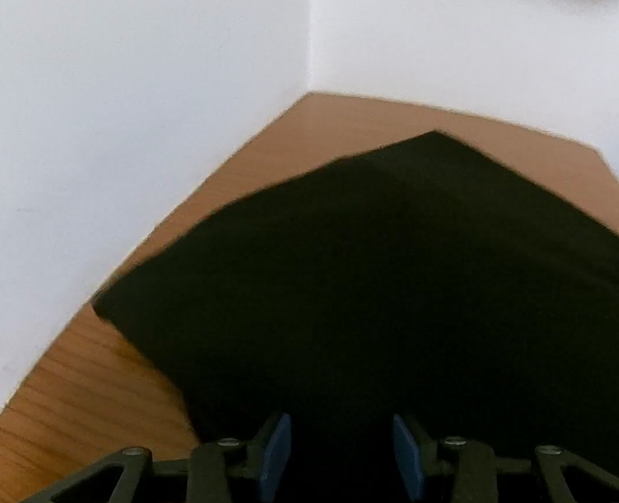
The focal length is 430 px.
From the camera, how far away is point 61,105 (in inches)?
7.98

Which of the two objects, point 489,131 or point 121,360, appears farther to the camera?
point 489,131

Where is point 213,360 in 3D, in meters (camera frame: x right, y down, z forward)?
(-0.048, 0.052, 0.206)

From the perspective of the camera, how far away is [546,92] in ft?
1.709

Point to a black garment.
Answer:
(390, 294)

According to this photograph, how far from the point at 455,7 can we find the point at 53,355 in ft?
1.858

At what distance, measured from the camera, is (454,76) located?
21.35 inches

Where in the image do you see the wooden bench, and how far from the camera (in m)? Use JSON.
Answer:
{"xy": [88, 387], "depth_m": 0.204}

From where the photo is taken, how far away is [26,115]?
18.0 cm

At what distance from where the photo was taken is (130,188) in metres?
0.277

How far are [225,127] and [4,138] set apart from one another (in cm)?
23.6

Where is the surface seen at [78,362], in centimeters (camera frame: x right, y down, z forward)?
(-13.1, 5.8, 21.5)

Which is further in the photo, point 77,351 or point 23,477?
point 77,351

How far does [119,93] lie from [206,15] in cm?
11.3

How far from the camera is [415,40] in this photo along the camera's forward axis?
1.709 feet

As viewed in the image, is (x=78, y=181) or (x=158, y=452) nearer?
(x=158, y=452)

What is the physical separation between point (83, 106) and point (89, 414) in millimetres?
169

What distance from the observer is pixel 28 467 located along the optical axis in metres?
0.161

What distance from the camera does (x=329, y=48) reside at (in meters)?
0.548
